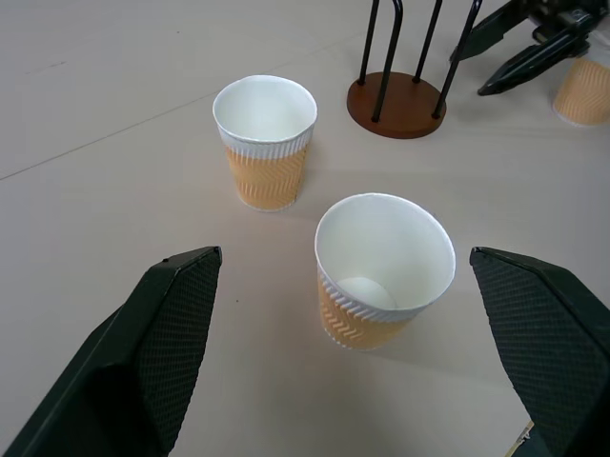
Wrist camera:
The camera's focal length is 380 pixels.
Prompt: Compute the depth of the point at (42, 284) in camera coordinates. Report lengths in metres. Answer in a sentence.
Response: The z-distance from the camera to the point at (42, 284) is 0.26 meters.

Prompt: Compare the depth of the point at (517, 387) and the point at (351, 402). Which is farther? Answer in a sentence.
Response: Between the point at (517, 387) and the point at (351, 402), the greater distance from the camera belongs to the point at (351, 402).

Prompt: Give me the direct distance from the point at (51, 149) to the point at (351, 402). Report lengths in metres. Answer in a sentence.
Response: A string stretched from the point at (51, 149) to the point at (351, 402) would measure 0.33 meters.

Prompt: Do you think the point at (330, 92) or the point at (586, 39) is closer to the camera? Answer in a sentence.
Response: Weighing the point at (330, 92) against the point at (586, 39) for camera distance, the nearer is the point at (586, 39).

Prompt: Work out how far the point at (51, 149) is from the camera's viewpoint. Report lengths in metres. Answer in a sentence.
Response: Looking through the camera, the point at (51, 149) is about 0.33 meters away.

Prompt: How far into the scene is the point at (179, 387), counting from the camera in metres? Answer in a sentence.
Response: In camera coordinates, the point at (179, 387) has a depth of 0.07 meters.

